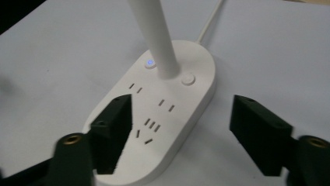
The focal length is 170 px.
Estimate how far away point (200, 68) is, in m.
0.18
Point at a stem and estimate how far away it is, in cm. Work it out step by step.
Pixel: (156, 34)
Edges: (145, 41), (168, 31)
Span in the image = √((168 − 145)² + (41 − 31)²) = 25 px
Real span ≈ 2.1 cm
Distance from the camera = focal length × real span / span in the image = 170 × 2.1 / 25 = 14.3 cm
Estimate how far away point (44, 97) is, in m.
0.27
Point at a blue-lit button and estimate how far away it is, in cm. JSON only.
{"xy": [149, 63], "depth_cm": 20.2}
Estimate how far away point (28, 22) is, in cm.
42.2
